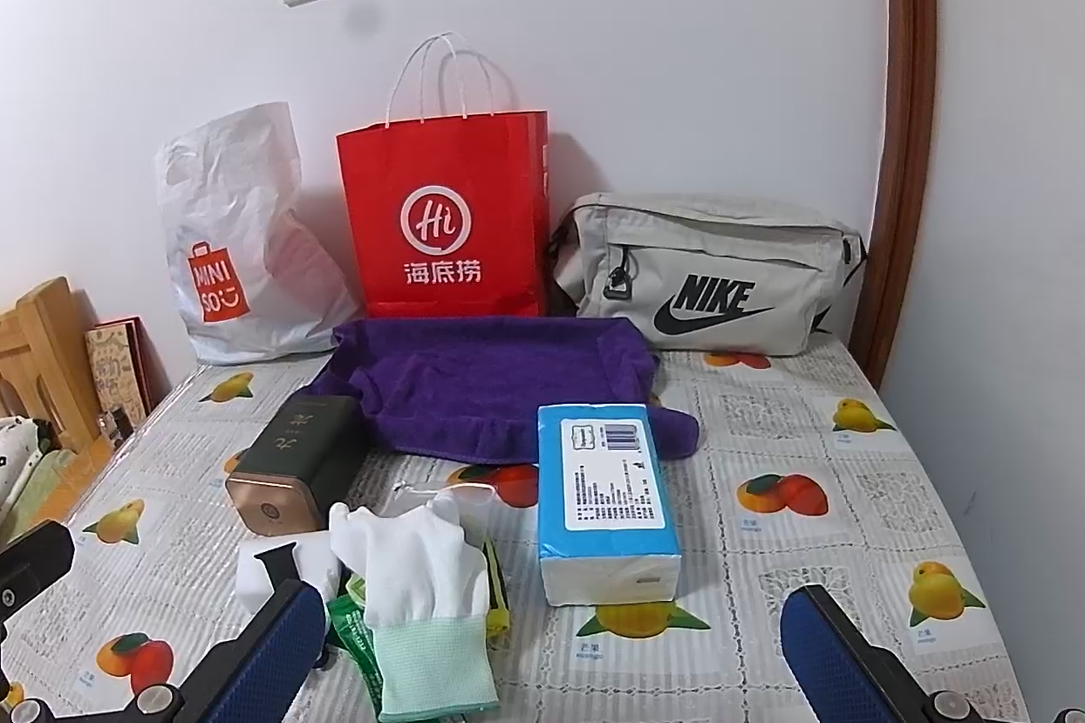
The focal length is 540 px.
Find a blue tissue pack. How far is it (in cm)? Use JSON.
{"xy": [608, 541], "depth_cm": 32.8}
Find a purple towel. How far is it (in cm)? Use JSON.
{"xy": [443, 387], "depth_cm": 56.6}
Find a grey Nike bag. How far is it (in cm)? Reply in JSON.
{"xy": [705, 273], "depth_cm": 57.7}
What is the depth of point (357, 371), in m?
0.587
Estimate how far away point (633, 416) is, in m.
0.426
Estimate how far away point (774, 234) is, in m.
0.570
